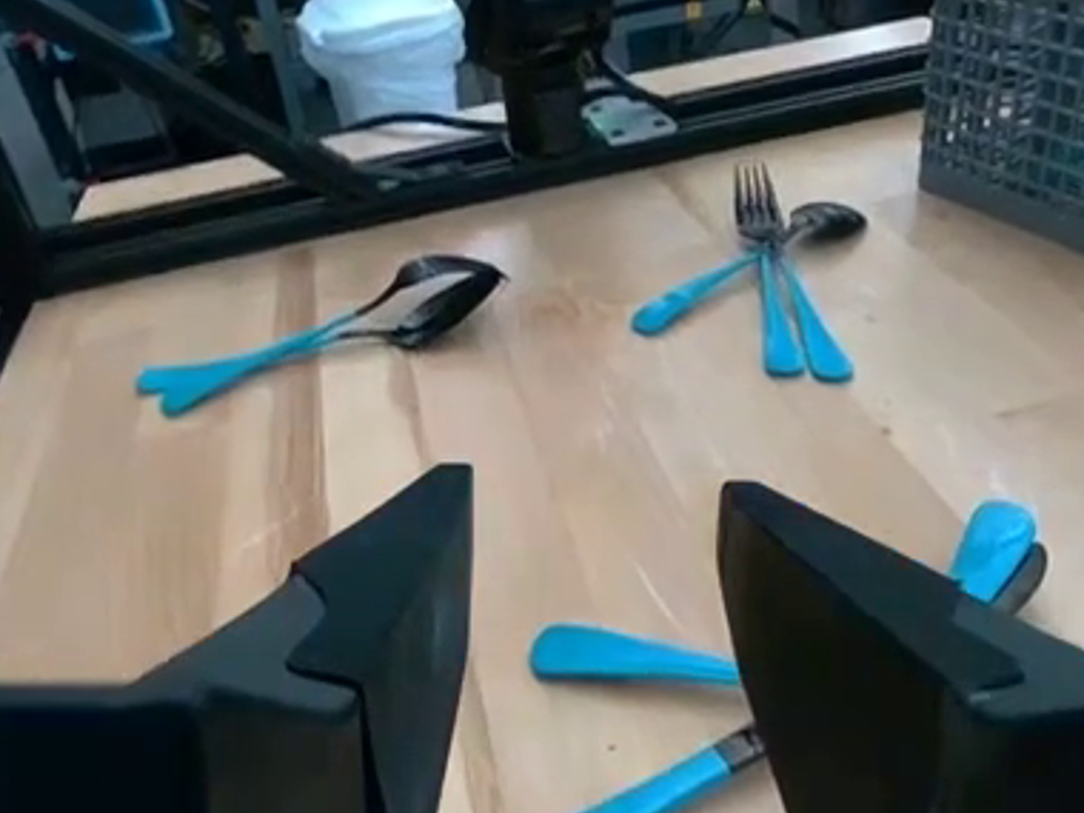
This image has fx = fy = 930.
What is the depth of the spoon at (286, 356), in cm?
47.9
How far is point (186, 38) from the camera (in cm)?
245.6
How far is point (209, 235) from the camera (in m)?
0.60
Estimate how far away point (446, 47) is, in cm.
184.3
